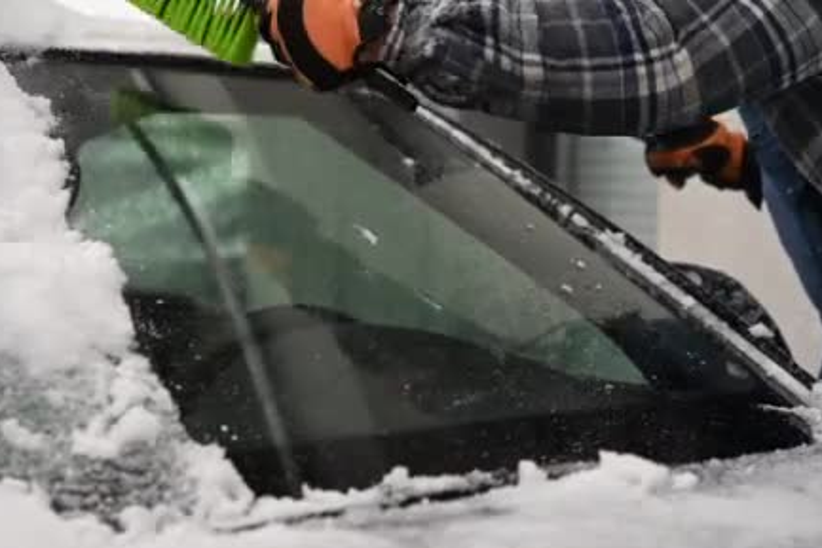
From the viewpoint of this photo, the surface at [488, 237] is 1.7 m away.
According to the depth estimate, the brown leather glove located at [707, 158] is 2.4 m from the camera.
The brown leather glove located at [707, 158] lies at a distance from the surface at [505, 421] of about 1.1 m.
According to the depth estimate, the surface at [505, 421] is 1.4 m from the camera.
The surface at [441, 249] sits 1.6 m from the camera.
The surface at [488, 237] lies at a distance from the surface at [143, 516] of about 0.6 m.
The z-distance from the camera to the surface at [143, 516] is 1.3 m.
